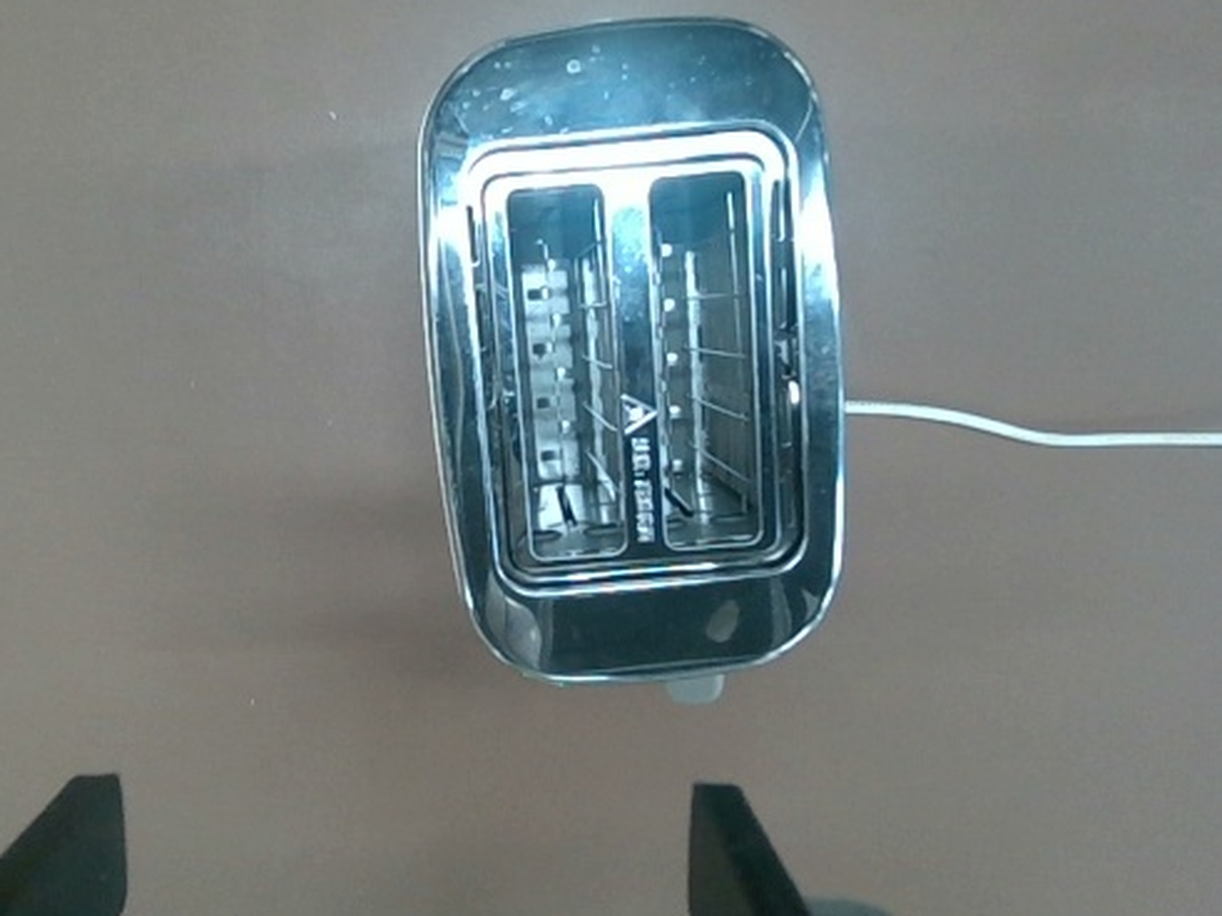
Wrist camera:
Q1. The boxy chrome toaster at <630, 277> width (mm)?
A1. roughly 152 mm

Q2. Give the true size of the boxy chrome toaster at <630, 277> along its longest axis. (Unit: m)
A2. roughly 0.247 m

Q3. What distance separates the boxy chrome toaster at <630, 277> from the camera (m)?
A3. roughly 0.363 m

